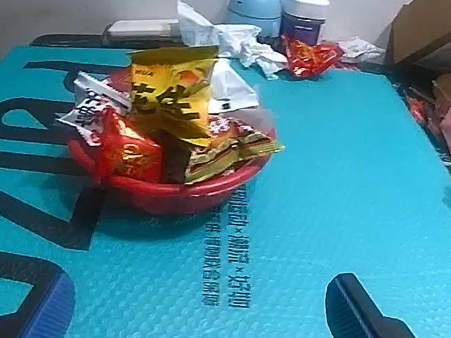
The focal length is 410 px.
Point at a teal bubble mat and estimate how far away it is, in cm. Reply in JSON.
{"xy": [264, 317], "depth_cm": 27.3}
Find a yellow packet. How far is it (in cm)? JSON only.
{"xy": [172, 104], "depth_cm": 27.4}
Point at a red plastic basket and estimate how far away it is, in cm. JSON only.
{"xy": [198, 192], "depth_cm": 28.6}
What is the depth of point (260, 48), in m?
0.546
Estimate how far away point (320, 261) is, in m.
0.315
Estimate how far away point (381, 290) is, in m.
0.292
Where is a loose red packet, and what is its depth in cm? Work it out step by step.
Position in the image: (309, 59)
Edges: (286, 58), (337, 64)
Size in pixels = sqrt((337 - 286)^2 + (64 - 58)^2) = 51 px
Physical size ≈ 7.2 cm
Depth = focal length * physical size / size in pixels = 410 * 7.2 / 51 = 57.9 cm
